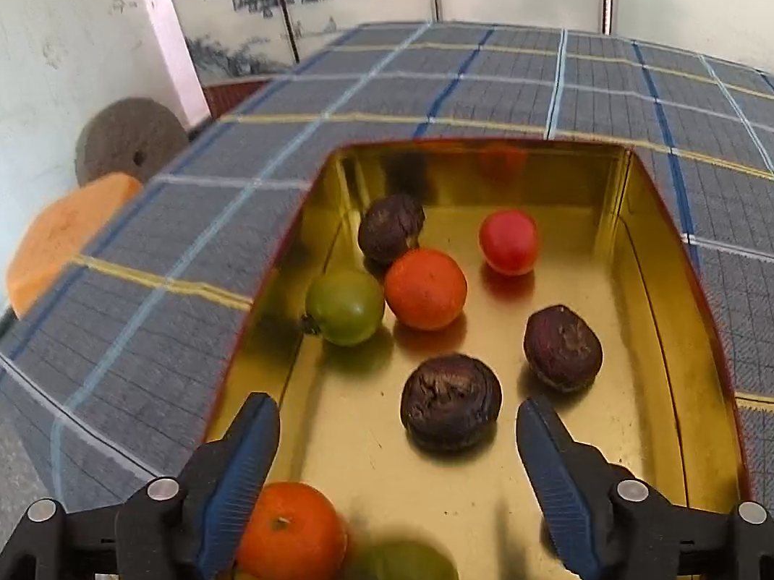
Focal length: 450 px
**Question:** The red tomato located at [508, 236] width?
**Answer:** 0.030 m

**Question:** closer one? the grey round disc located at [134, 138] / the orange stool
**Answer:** the orange stool

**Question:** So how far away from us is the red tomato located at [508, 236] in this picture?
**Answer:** 0.213 m

